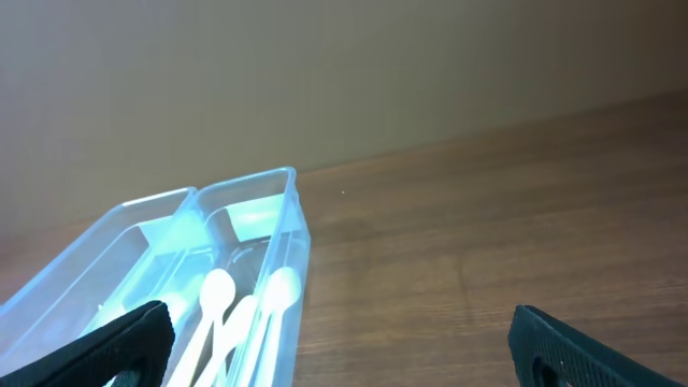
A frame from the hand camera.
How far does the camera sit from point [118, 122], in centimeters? I'd estimate 62.1 centimeters.
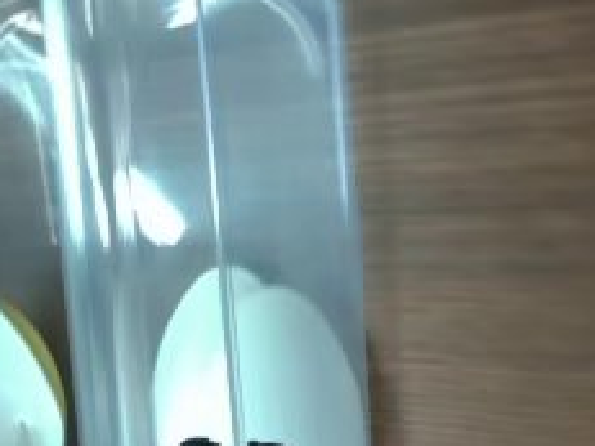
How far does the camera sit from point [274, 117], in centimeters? I'd estimate 18.4 centimeters.
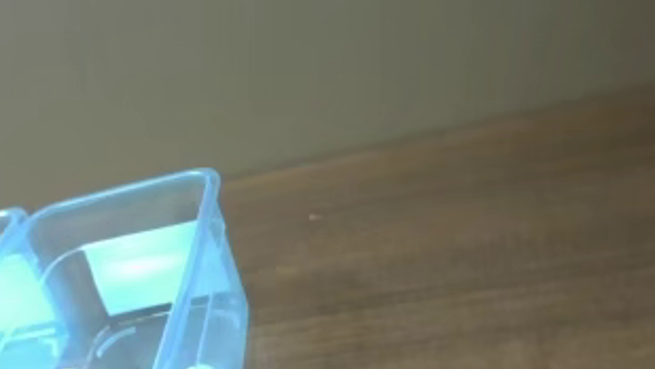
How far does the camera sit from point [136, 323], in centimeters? I'd estimate 46.9 centimeters.
